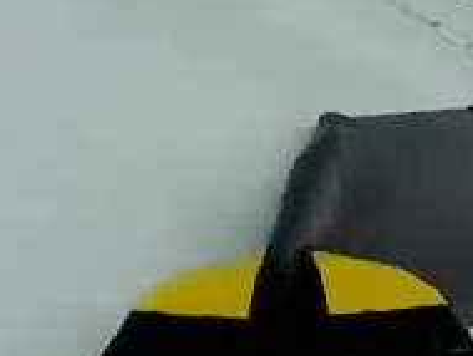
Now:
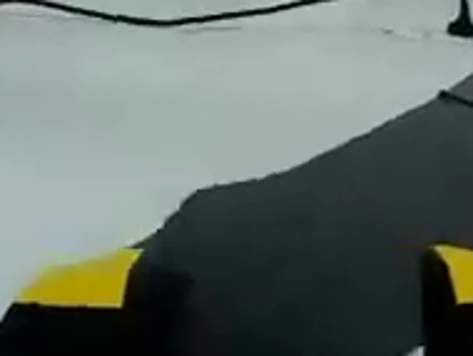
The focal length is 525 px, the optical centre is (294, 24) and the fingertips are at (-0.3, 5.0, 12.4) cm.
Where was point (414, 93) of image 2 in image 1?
[445, 95]
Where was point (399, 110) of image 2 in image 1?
[429, 106]
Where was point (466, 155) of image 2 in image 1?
out of view
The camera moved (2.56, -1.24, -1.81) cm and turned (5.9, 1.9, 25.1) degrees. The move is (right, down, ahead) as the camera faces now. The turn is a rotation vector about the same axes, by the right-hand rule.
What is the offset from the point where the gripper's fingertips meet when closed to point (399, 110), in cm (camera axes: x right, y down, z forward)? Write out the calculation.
In image 1: (429, 106)
Lens distortion: small
Without the rotation = (429, 106) rotated by (-5.9, -1.9, -25.1) degrees = (447, 97)
Disparity in x = 447 - 399 = 48 px
Pixels from centre = 447 - 294 = 153 px
Depth = (focal length * move right - pixels from centre * move ahead) / disparity = (525 * 2.56 - 153 * (-1.81)) / 48 = (1344 - (-276.93)) / 48 = 1620.93 / 48 = 33.8 cm
Right of the camera ~ 6.9 cm
Down from the camera ~ 5.7 cm
Offset = (right, down, depth) - fingertips = (6.9, 5.7, 33.8) - (-0.3, 5.0, 12.4) = (7.2, 0.7, 21.4) cm
Between the fingers? no
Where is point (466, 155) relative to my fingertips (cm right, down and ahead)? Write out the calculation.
In image 1: out of view, so can't triangulate
Depth by eye ~ 26.7 cm
Right of the camera ~ 9.3 cm
Down from the camera ~ 7.1 cm
Offset = (right, down, depth) - fingertips = (9.3, 7.1, 26.7) - (-0.3, 5.0, 12.4) = (9.6, 2.1, 14.3) cm
Between the fingers? no
